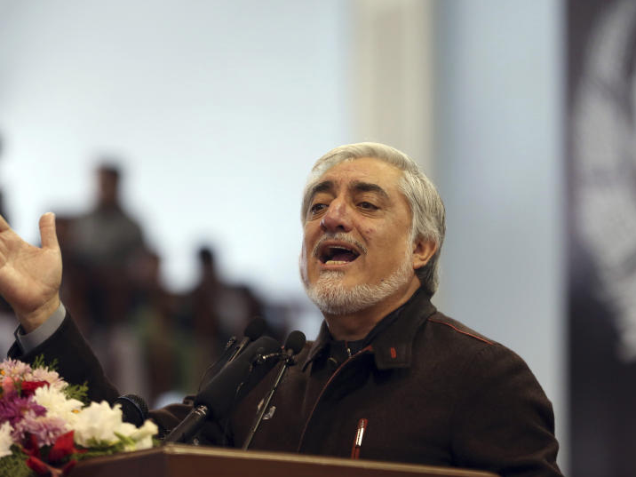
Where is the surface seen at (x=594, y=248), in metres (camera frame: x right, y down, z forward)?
(1.61, 0.06, 13.70)

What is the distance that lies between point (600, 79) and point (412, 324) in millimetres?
8494

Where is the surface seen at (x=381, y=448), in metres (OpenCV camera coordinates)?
(0.14, 0.45, 5.08)

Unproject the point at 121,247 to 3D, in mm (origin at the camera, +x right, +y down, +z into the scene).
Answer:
(-1397, 63, 16765)

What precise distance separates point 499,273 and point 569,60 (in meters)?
1.53

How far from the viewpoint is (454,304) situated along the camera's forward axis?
15.2 m

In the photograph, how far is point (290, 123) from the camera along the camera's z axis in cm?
1753

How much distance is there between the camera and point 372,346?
542cm

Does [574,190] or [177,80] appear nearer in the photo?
[574,190]

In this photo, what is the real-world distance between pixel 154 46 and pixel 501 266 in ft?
16.8

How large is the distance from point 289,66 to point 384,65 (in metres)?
1.93

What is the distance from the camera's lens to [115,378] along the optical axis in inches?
617

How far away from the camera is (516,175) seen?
15.0 meters

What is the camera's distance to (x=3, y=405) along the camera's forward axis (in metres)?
4.21

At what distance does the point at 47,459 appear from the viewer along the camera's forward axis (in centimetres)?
398

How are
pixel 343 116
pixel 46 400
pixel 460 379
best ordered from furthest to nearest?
pixel 343 116 → pixel 460 379 → pixel 46 400

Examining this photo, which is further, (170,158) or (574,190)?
(170,158)

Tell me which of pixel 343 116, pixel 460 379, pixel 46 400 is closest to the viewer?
pixel 46 400

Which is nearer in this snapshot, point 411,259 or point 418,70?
point 411,259

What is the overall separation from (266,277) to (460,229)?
7.80 ft

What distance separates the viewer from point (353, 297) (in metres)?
5.61

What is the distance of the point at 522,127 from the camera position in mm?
14883

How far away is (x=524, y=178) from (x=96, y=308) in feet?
10.5
